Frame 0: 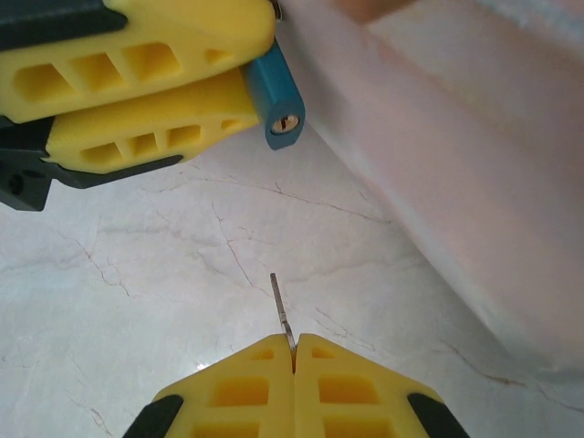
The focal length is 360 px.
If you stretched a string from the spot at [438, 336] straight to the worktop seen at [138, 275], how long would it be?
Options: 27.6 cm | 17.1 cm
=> 17.1 cm
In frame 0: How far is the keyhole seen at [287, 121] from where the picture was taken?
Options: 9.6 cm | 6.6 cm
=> 9.6 cm
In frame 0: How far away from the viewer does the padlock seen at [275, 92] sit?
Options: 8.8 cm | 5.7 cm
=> 8.8 cm
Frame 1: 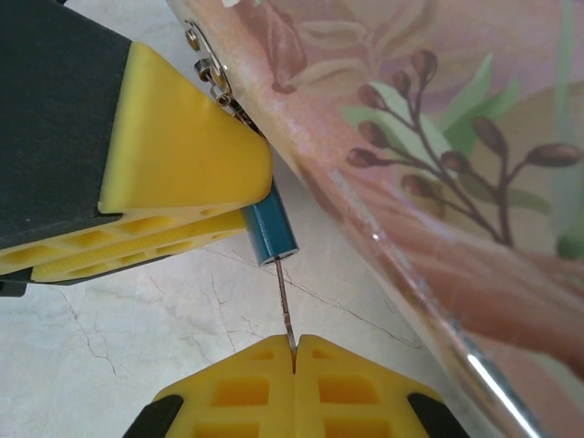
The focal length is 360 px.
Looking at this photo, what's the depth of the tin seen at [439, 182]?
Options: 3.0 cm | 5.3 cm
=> 5.3 cm
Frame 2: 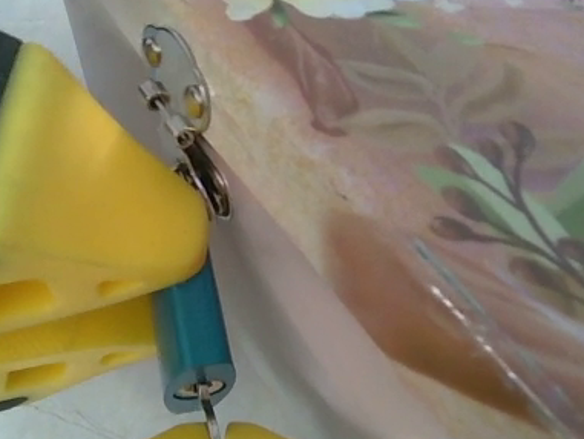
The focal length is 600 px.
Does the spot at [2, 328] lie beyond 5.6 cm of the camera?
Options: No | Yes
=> Yes
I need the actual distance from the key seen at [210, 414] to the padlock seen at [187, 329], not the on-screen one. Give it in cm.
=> 1.4 cm
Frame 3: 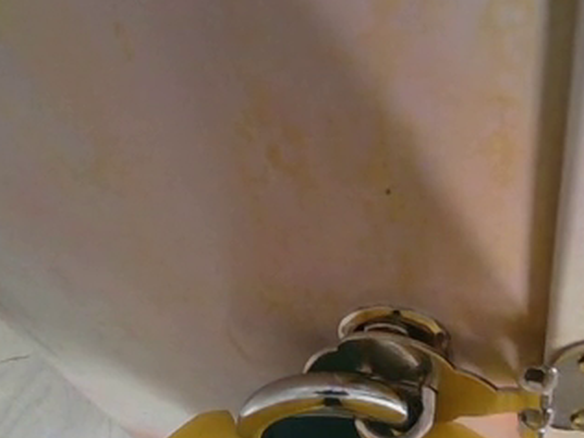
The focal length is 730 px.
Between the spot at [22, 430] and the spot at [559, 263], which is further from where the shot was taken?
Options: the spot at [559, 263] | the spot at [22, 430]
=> the spot at [22, 430]
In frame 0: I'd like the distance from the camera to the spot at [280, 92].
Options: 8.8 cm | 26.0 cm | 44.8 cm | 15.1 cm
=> 8.8 cm
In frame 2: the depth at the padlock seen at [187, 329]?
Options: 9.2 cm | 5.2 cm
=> 9.2 cm
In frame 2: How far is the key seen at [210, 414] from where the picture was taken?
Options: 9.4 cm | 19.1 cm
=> 9.4 cm
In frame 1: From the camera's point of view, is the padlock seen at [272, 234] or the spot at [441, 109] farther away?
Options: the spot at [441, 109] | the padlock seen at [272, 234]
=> the padlock seen at [272, 234]
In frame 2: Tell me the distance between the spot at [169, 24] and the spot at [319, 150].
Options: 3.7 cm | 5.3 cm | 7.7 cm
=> 3.7 cm
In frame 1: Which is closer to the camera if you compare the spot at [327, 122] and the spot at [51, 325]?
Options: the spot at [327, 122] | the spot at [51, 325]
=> the spot at [327, 122]
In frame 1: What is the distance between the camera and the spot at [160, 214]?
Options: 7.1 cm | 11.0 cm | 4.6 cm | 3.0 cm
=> 7.1 cm
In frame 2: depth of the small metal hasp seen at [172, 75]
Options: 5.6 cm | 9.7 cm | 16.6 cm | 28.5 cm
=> 9.7 cm
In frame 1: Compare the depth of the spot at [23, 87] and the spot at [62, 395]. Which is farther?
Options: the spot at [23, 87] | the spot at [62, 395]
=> the spot at [62, 395]
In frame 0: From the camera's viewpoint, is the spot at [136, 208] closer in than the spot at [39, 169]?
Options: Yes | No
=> No
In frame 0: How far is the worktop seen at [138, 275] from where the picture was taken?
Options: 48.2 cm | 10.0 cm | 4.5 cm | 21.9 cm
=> 21.9 cm
